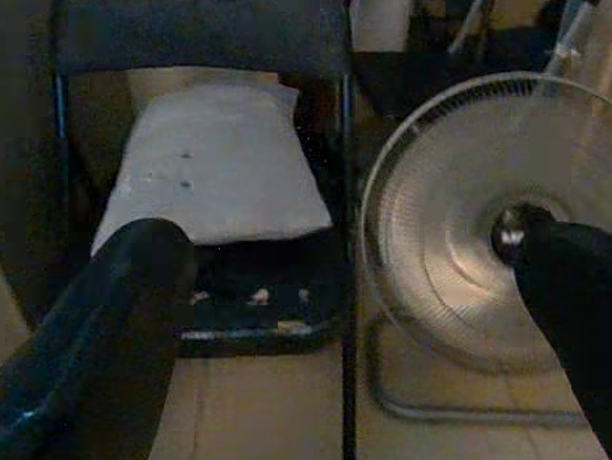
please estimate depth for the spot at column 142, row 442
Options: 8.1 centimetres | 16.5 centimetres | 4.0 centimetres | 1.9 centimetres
8.1 centimetres
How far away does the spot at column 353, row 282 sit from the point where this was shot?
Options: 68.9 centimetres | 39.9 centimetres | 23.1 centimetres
68.9 centimetres
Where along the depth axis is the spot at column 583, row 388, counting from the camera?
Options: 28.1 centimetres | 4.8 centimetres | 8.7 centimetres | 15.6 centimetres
8.7 centimetres
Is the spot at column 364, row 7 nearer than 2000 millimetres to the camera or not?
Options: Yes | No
Yes
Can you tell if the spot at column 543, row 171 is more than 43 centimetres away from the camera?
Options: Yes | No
Yes
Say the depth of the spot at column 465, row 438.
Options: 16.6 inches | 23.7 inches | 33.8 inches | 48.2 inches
33.8 inches
